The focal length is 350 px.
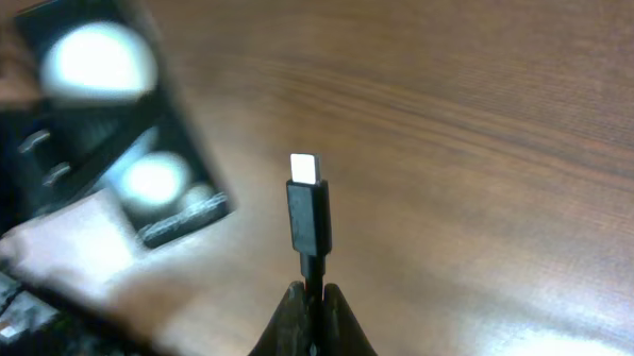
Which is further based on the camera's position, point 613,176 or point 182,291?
point 182,291

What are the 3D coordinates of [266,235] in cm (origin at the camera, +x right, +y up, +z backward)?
(-5.1, -5.8, -35.1)

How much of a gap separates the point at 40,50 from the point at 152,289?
29.9 cm

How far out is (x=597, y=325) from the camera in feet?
0.846

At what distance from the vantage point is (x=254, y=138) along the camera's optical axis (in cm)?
34.6

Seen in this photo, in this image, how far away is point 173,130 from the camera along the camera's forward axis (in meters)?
0.224

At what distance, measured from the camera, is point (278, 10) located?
1.067 ft

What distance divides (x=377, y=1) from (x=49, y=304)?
1.771 ft

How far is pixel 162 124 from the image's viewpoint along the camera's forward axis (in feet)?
0.726

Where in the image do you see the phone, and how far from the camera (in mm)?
(109, 121), 205 mm

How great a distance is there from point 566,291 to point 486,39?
20.5cm

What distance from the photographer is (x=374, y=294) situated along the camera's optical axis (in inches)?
12.45

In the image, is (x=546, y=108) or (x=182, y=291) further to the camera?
(x=182, y=291)

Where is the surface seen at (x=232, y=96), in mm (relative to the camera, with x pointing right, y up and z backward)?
(-86, 83, -351)

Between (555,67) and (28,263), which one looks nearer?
(555,67)

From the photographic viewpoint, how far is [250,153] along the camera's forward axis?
34.9cm

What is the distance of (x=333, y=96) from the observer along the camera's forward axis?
313mm

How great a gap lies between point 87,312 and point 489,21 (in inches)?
22.34
